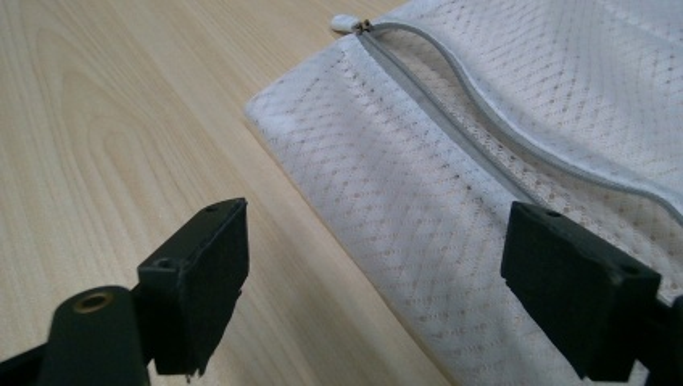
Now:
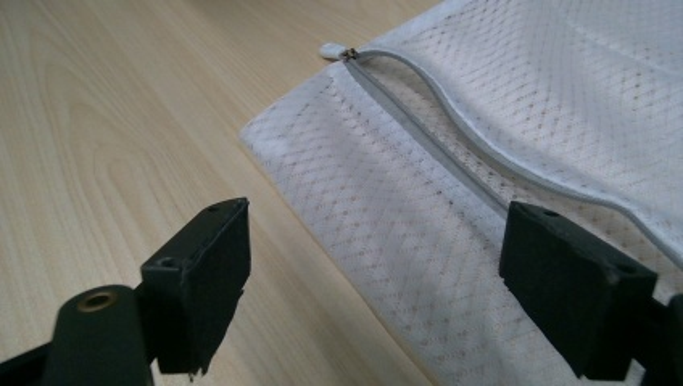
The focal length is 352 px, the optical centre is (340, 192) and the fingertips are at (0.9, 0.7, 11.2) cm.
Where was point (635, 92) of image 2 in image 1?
[668, 76]
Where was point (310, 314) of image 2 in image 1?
[317, 300]
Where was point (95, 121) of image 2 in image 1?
[90, 91]
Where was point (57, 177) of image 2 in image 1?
[48, 149]
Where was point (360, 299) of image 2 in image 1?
[370, 287]
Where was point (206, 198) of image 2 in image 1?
[208, 176]
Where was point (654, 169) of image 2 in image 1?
out of view
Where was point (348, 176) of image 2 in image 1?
[360, 156]
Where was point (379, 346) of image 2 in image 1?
[390, 337]
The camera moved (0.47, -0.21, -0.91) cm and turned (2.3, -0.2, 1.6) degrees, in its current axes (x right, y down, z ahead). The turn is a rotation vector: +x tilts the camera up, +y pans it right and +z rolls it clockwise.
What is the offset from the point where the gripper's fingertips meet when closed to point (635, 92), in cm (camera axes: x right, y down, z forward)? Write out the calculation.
Same point in image 1: (668, 76)
Lens distortion: small
Without the rotation = (668, 76) rotated by (-2.3, 0.2, -1.6) degrees = (663, 82)
Parallax in x = 663 - 635 = 28 px
Pixels from centre = 663 - 340 = 323 px
Depth = (focal length · move right - pixels from centre · move ahead) / parallax = (352 · 0.47 - 323 · (-0.91)) / 28 = (165.44 - (-293.93)) / 28 = 459.37 / 28 = 16.4 cm
Right of the camera ≈ 13.9 cm
Down from the camera ≈ -4.7 cm
Offset = (right, down, depth) - fingertips = (13.9, -4.7, 16.4) - (0.9, 0.7, 11.2) = (13.0, -5.4, 5.2) cm
Between the fingers? no
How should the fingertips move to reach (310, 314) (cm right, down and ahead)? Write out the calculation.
Same point in image 1: (317, 300)
Lens distortion: small
Without the rotation = (317, 300) rotated by (-2.3, 0.2, -1.6) degrees = (321, 316)
Parallax in x = 321 - 310 = 11 px
Pixels from centre = 321 - 340 = -19 px
Depth = (focal length · move right - pixels from centre · move ahead) / parallax = (352 · 0.47 - (-19) · (-0.91)) / 11 = (165.44 - 17.29) / 11 = 148.15 / 11 = 13.5 cm
Right of the camera = (x - centre x) · depth / focal length = (310 - 340) · 13.5 / 352 = -1.2 cm
Down from the camera = (y - centre y) · depth / focal length = (314 - 192) · 13.5 / 352 = 4.7 cm
Offset = (right, down, depth) - fingertips = (-1.2, 4.7, 13.5) - (0.9, 0.7, 11.2) = (-2.1, 4.0, 2.3) cm
Between the fingers? no
